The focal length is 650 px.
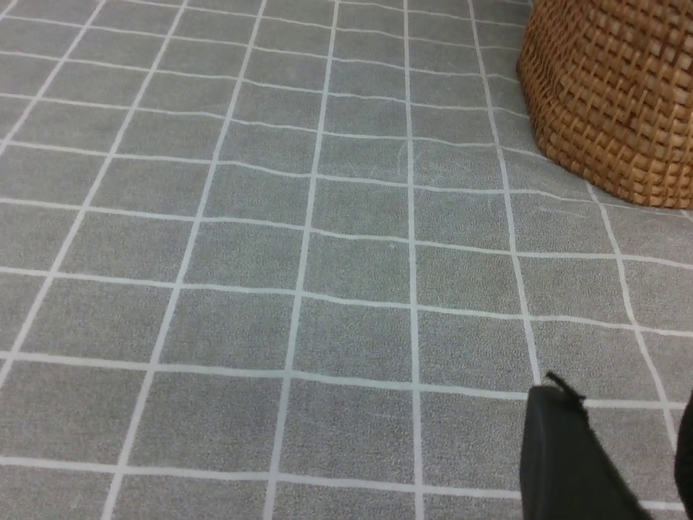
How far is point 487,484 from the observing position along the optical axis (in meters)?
0.217

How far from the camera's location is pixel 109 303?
0.838 feet

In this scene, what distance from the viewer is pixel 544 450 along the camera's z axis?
89 millimetres

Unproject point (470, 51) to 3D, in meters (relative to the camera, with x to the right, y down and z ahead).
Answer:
(0.083, -0.140, 0.439)

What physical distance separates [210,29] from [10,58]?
0.116 meters

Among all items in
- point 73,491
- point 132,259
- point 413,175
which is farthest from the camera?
point 413,175

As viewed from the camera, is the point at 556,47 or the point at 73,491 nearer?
the point at 73,491

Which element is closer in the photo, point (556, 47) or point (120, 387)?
point (120, 387)

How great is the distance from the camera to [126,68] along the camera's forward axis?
0.379 metres

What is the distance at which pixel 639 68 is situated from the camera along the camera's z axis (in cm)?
29.8

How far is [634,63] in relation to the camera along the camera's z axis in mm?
299

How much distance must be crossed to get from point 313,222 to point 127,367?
10.6cm

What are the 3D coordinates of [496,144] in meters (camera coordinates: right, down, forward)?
(0.084, -0.065, 0.363)

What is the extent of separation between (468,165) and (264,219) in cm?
11.6

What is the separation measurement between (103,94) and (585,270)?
0.264m

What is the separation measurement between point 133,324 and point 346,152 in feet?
0.480

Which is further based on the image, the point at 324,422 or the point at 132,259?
the point at 132,259

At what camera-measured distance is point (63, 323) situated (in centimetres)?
24.7

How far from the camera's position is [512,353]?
258 mm

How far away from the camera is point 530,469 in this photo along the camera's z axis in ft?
0.331

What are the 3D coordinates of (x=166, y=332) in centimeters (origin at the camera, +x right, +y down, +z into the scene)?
(-6.8, 2.7, 24.8)

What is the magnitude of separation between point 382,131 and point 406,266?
0.340 feet

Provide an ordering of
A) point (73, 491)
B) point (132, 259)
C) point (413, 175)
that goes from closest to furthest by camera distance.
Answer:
1. point (73, 491)
2. point (132, 259)
3. point (413, 175)
